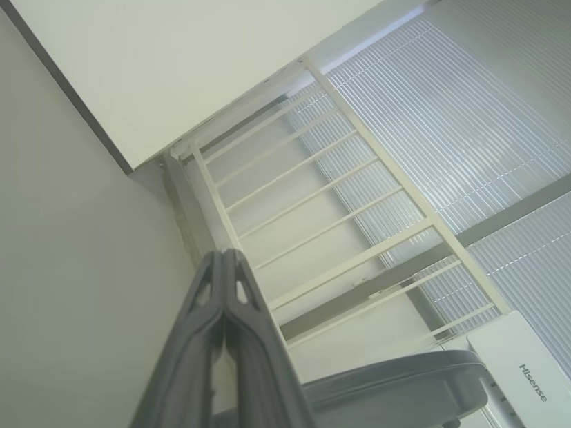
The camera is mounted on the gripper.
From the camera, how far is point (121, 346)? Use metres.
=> 0.81 meters
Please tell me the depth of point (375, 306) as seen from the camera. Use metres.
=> 1.35 meters
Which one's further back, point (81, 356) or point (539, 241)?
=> point (539, 241)
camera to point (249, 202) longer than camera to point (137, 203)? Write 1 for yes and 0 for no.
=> 1
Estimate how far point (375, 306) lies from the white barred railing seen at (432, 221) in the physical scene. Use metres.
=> 0.38 meters
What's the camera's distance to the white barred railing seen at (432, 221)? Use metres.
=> 1.33 meters
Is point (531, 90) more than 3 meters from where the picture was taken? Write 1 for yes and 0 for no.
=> 0
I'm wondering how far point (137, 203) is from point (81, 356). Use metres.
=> 0.74 meters
